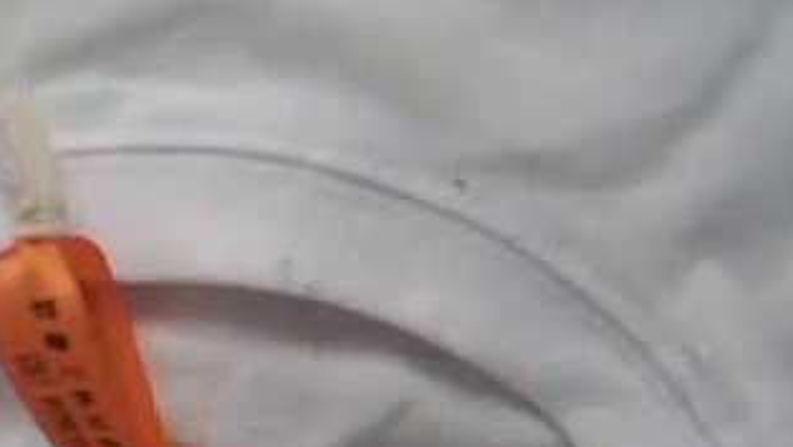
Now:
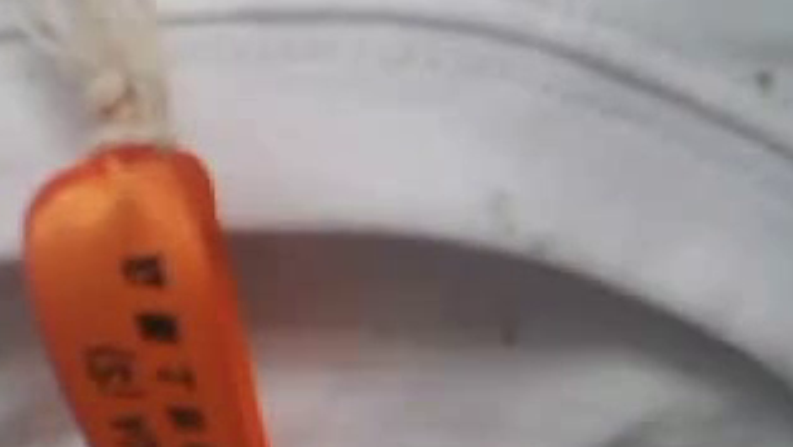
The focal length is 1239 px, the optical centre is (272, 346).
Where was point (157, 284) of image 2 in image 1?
[53, 317]
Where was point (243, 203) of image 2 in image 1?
[129, 264]
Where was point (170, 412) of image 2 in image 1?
[75, 394]
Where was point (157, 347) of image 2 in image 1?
[60, 354]
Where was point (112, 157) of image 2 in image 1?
[24, 244]
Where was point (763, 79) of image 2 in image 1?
[460, 183]
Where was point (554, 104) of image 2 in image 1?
[320, 202]
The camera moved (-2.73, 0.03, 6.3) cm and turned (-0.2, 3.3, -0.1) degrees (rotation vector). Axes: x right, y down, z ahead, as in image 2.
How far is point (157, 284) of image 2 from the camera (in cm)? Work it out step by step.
Same point in image 1: (53, 317)
Lens distortion: small
With the camera's turn undone = (53, 317) rotated by (0.2, -3.3, 0.1) degrees = (-21, 312)
Parallax in x = -21 - 157 = -178 px
Pixels from centre = -21 - 272 = -293 px
Depth = (focal length * move right - pixels from centre * move ahead) / parallax = (1239 * (-2.73) - (-293) * 6.3) / (-178) = (-3382.47 - (-1845.9)) / (-178) = -1536.57 / (-178) = 8.6 cm
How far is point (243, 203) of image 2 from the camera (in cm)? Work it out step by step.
Same point in image 1: (129, 264)
Lens distortion: small
With the camera's turn undone = (129, 264) rotated by (0.2, -3.3, 0.1) degrees = (56, 259)
Parallax in x = 56 - 243 = -187 px
Pixels from centre = 56 - 272 = -216 px
Depth = (focal length * move right - pixels from centre * move ahead) / parallax = (1239 * (-2.73) - (-216) * 6.3) / (-187) = (-3382.47 - (-1360.8)) / (-187) = -2021.67 / (-187) = 10.8 cm
